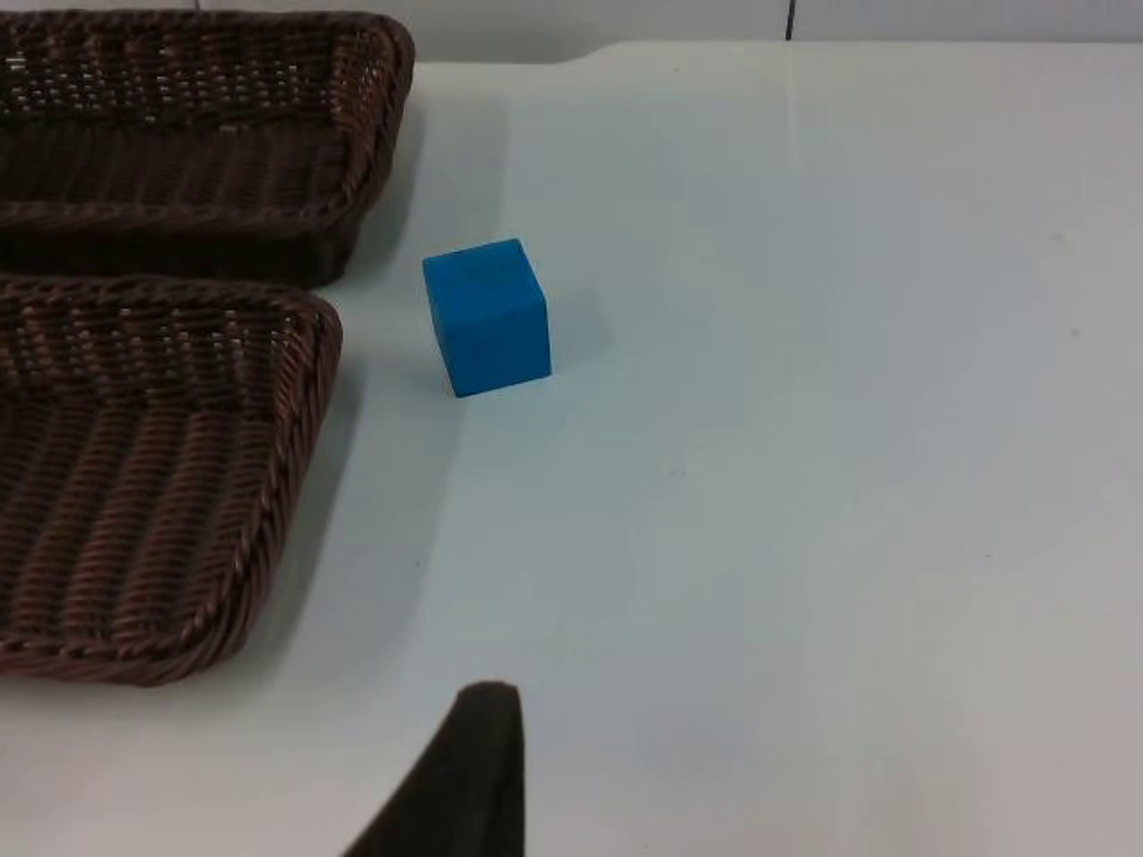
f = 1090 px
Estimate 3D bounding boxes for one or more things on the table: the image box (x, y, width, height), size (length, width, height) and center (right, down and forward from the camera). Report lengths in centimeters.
- blue cube: [423, 239, 129, 157]; [5.1, 4.7, 4.9]; [-4.0, -5.0, 52.3] cm

